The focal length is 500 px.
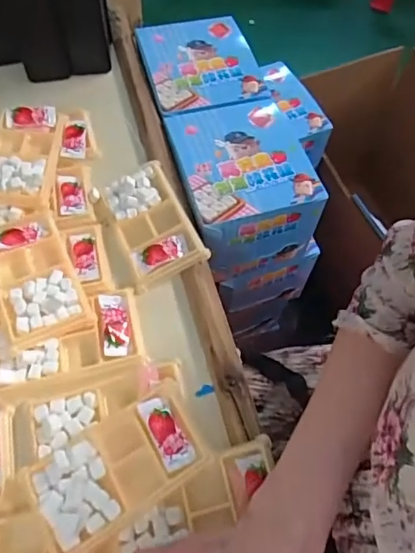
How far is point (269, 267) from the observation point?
644 millimetres

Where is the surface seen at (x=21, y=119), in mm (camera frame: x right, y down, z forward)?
(-216, -184, 563)

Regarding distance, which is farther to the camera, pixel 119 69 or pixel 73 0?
pixel 119 69

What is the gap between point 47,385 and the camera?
0.457 meters

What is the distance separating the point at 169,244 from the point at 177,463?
0.200 m

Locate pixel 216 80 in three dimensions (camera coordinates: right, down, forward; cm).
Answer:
(1.1, -25.3, 61.9)

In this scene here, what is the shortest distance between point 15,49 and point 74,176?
0.657 feet

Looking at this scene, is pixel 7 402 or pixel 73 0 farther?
pixel 73 0

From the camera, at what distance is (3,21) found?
22.13 inches

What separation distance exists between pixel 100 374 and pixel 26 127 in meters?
0.299

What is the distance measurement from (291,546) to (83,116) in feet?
1.582

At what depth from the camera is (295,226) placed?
581 millimetres

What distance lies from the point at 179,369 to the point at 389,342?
194mm

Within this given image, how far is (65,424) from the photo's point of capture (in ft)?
1.449

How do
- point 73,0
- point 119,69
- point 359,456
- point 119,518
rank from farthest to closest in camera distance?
point 119,69, point 73,0, point 119,518, point 359,456

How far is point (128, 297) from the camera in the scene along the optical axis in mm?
499

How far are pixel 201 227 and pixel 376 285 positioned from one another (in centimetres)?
20.6

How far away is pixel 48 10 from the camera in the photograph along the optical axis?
0.547m

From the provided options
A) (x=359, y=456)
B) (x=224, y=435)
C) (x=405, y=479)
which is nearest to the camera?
(x=405, y=479)

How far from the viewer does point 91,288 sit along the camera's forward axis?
49.7cm

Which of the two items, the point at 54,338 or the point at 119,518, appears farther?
the point at 54,338

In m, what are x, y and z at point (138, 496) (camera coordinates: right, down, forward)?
(-0.052, 0.161, 0.404)

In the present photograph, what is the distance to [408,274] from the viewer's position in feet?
1.178
